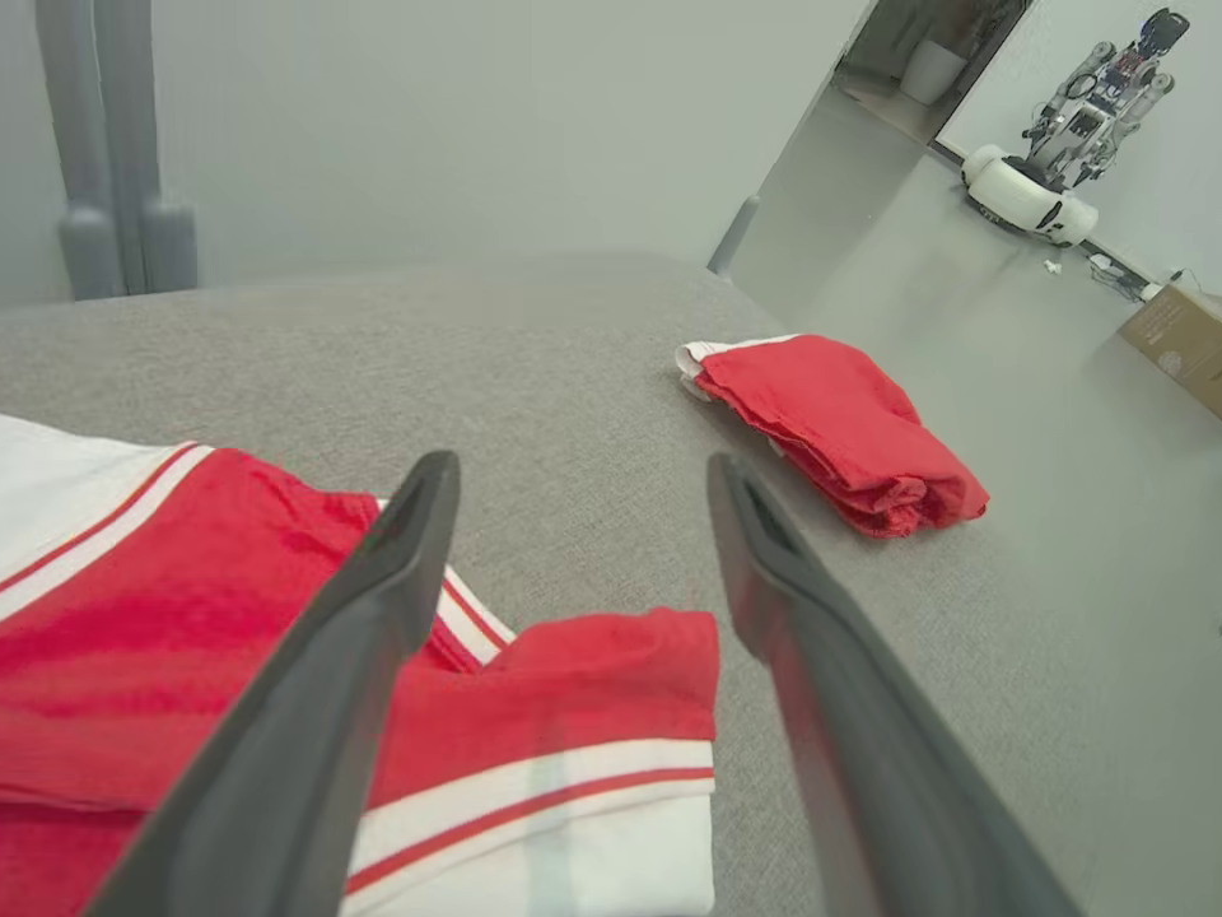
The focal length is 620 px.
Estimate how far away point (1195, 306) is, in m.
2.059
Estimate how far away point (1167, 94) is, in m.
2.477
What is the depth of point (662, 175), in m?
0.882
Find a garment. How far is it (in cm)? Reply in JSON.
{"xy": [35, 587], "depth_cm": 17.5}
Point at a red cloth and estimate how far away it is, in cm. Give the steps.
Position in the image: (803, 386)
Endpoints: (755, 345), (952, 523)
Apparent size = √((952 − 755)² + (523 − 345)²) = 266 px
Physical size ≈ 15.3 cm
Depth = focal length × physical size ÷ apparent size = 620 × 15.3 ÷ 266 = 35.7 cm
